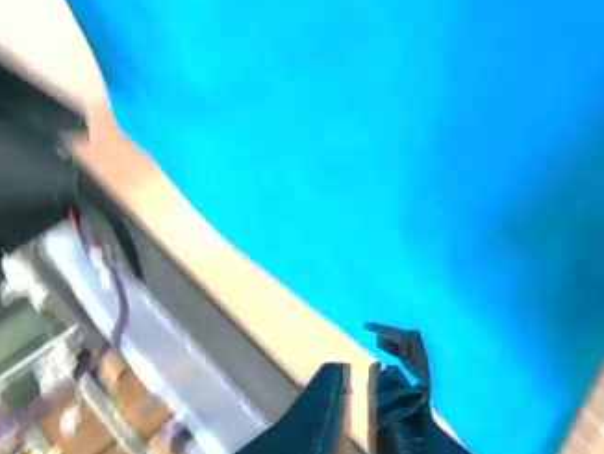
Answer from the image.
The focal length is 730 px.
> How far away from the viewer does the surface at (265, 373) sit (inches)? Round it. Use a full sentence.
From where the picture was taken, the surface at (265, 373) is about 16 inches away.
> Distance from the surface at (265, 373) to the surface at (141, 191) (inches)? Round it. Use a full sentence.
The real-world distance between the surface at (141, 191) and the surface at (265, 373) is approximately 5 inches.
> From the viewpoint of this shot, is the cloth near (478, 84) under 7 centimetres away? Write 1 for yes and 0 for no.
0
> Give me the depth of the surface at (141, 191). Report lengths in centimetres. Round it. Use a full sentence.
The depth of the surface at (141, 191) is 39 centimetres.
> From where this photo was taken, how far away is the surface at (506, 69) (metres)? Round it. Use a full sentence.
The camera is separated from the surface at (506, 69) by 0.11 metres.
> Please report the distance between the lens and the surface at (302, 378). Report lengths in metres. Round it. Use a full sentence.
The distance from the camera to the surface at (302, 378) is 0.35 metres.
